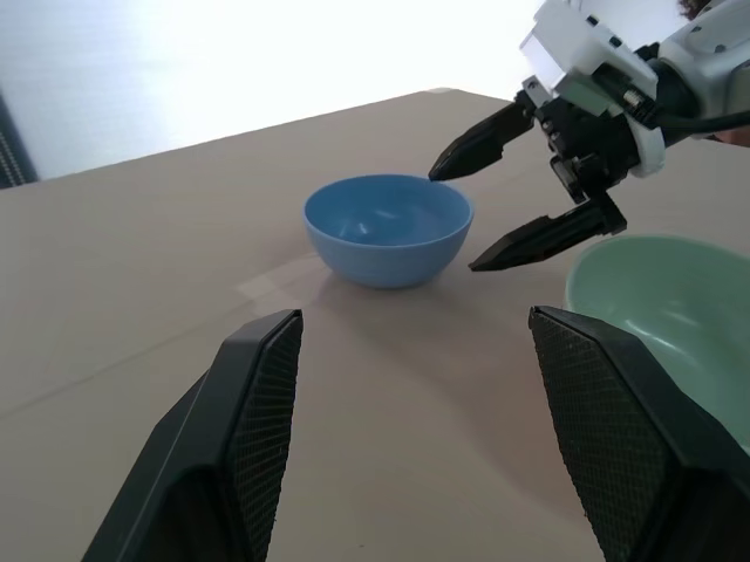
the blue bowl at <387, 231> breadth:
0.11 meters
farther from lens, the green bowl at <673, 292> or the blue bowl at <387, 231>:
the blue bowl
